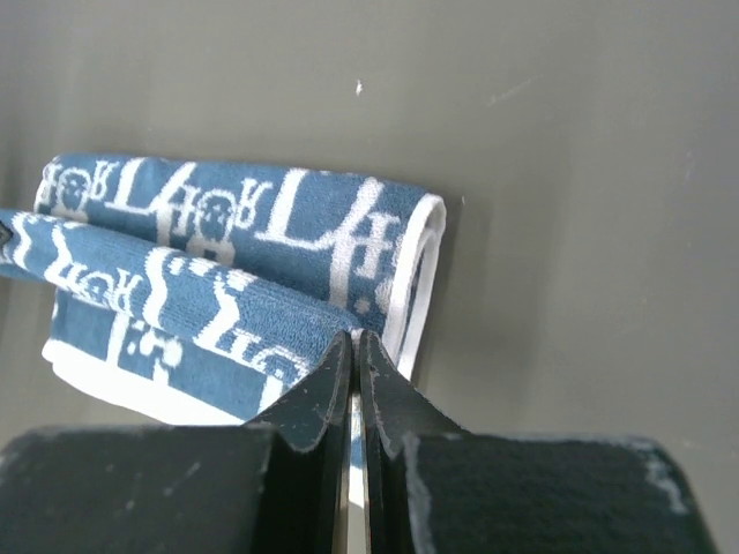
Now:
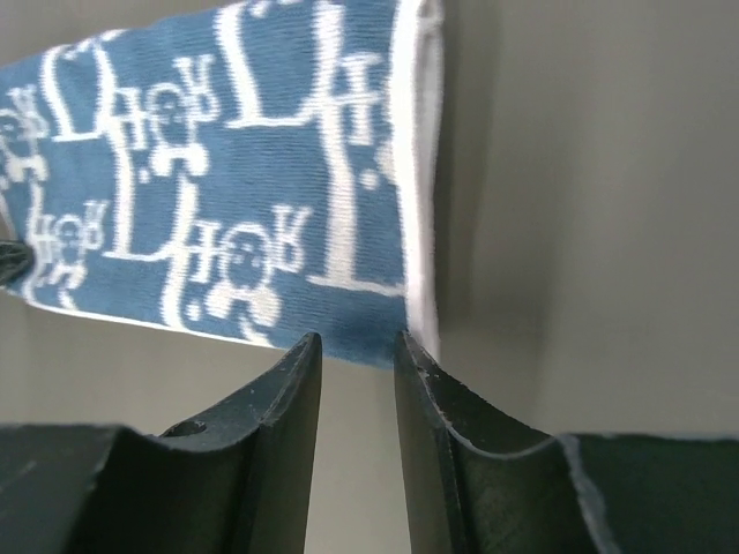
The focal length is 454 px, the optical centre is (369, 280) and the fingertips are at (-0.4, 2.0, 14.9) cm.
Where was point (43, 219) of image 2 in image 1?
[72, 265]
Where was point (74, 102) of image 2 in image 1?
[143, 183]
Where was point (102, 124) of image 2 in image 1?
[155, 205]
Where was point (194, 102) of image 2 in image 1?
[239, 210]
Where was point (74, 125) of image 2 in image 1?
[130, 199]
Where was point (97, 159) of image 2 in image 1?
[139, 231]
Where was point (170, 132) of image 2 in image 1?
[209, 227]
